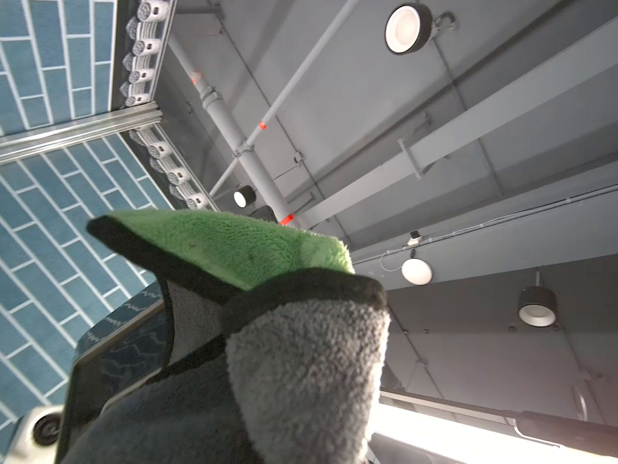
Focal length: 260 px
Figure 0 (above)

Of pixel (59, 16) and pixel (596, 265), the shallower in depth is pixel (59, 16).
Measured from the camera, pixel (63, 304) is 514 millimetres away.
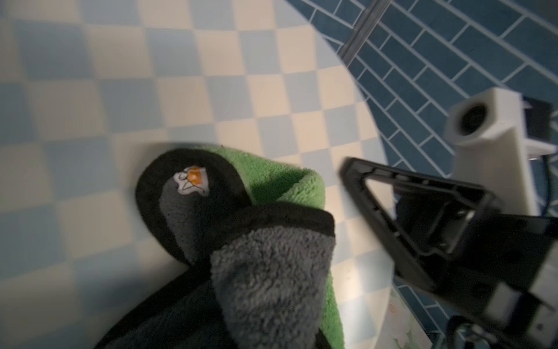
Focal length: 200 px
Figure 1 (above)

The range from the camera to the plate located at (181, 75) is 80 millimetres.
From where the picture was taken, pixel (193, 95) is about 81 millimetres away.
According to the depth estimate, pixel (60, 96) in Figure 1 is 68 millimetres from the camera.
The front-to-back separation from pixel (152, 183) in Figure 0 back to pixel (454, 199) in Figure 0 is 1449 millimetres.
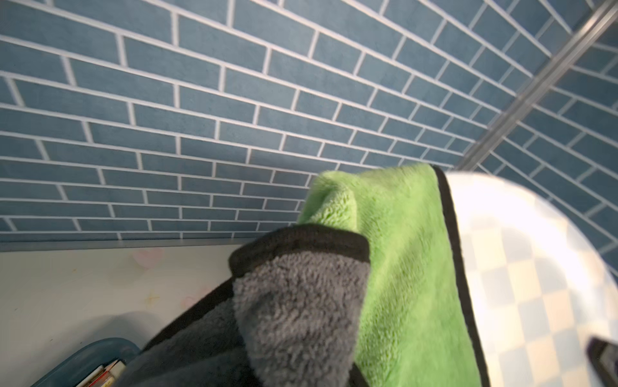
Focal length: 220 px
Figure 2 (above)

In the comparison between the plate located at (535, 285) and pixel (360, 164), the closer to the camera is the plate located at (535, 285).
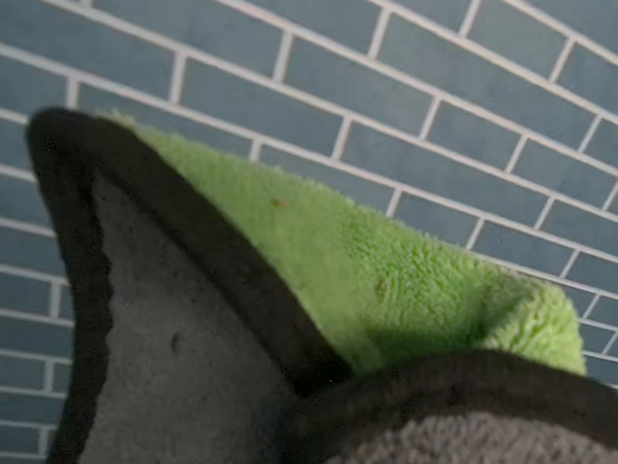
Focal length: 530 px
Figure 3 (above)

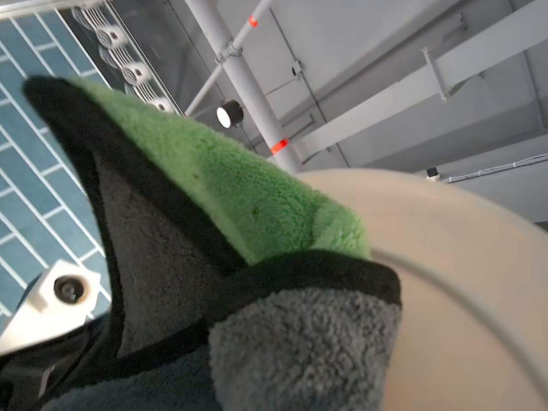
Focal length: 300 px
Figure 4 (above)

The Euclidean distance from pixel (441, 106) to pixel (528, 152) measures 679 millimetres.
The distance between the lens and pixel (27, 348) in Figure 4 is 177 millimetres.
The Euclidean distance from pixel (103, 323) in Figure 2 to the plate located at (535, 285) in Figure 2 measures 573 millimetres.
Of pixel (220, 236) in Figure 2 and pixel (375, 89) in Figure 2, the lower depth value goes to pixel (375, 89) in Figure 2.
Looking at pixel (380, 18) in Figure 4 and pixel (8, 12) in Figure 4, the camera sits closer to pixel (8, 12) in Figure 4.
